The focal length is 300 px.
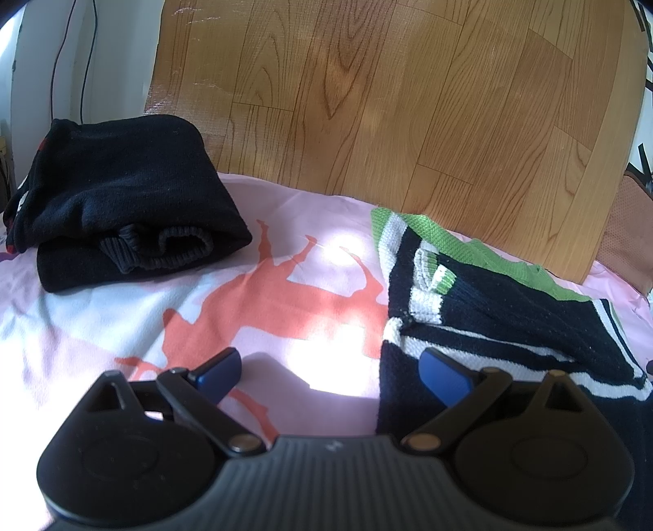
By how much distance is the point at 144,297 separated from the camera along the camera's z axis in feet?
0.564

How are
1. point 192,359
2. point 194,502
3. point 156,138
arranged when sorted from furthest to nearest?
point 156,138 > point 192,359 > point 194,502

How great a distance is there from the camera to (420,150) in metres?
0.388

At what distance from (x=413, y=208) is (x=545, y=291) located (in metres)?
0.228

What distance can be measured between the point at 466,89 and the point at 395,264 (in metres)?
0.288

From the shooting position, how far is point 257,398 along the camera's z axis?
0.146 meters

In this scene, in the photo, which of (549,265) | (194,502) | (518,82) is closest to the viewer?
(194,502)

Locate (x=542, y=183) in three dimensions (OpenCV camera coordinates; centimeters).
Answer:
(32.8, -15.4, 38.0)

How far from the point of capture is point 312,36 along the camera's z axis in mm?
309

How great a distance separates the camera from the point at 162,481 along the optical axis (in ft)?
0.139

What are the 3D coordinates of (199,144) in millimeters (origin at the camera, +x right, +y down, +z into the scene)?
(-134, -136, 261)

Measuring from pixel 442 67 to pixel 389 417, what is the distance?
1.346ft

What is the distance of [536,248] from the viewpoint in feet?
1.428

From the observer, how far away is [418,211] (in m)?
0.439

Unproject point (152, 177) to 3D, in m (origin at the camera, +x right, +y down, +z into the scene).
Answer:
(-0.139, -0.080, 0.195)

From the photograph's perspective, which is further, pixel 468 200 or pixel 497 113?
pixel 468 200

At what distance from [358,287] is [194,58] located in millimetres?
409

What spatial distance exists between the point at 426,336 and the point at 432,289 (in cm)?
4.0

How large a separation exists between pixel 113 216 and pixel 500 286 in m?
0.305

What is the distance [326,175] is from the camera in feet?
1.386

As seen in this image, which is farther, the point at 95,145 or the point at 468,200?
the point at 468,200

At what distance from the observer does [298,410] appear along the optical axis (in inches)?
5.79

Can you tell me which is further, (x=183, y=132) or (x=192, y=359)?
(x=183, y=132)
